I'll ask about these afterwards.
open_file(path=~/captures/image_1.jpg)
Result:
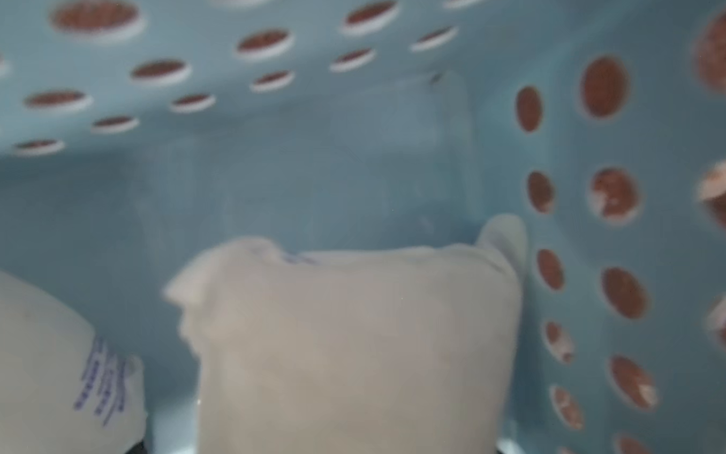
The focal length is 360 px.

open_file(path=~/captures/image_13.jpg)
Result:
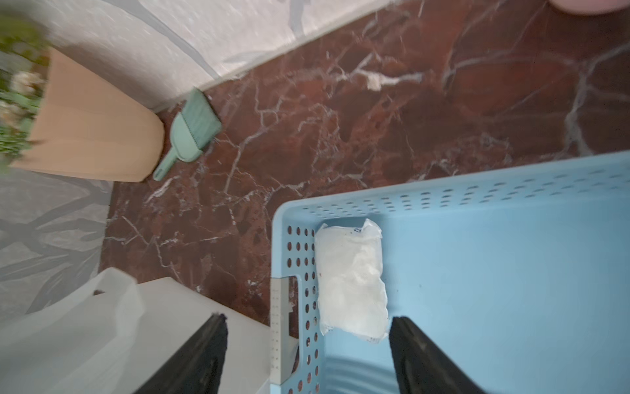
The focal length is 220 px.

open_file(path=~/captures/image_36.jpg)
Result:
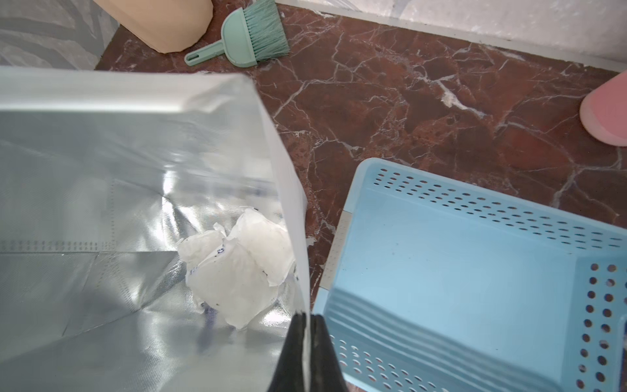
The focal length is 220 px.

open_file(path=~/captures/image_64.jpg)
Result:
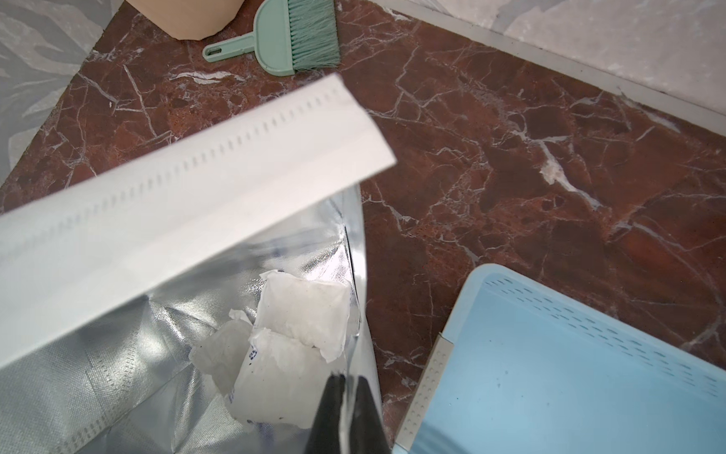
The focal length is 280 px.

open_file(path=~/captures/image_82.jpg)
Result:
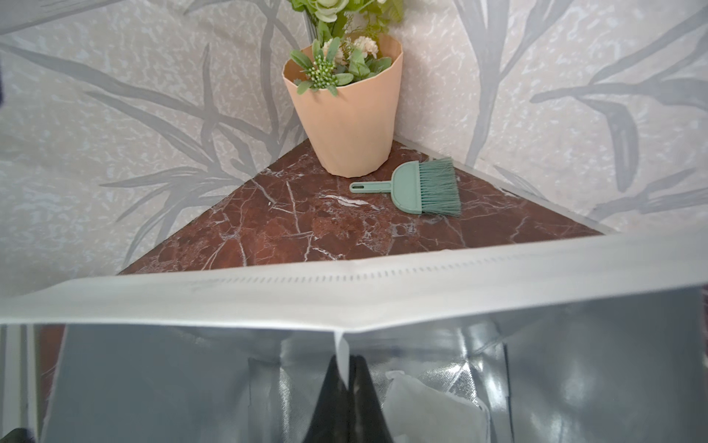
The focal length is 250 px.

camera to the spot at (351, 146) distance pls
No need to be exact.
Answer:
roughly 43cm
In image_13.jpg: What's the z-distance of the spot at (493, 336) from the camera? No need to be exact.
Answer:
roughly 19cm
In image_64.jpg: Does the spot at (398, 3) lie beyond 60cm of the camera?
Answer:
no
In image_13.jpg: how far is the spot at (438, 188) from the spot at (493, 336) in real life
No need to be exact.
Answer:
roughly 13cm
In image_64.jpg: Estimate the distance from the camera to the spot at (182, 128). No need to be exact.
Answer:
roughly 38cm
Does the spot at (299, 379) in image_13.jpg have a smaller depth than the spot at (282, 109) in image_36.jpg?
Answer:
yes
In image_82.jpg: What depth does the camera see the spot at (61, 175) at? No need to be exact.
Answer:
roughly 40cm
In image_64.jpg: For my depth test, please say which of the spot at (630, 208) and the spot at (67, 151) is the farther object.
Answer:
the spot at (67, 151)
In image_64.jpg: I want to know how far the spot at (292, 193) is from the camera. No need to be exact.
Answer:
roughly 6cm
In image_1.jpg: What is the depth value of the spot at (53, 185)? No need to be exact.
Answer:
roughly 8cm
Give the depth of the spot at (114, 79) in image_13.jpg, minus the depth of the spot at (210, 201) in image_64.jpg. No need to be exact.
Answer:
42cm
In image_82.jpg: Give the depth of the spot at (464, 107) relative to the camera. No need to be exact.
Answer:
roughly 44cm
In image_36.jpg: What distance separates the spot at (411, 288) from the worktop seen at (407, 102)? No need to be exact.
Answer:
roughly 26cm
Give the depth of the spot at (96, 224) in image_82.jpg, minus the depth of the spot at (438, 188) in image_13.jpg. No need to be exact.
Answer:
29cm
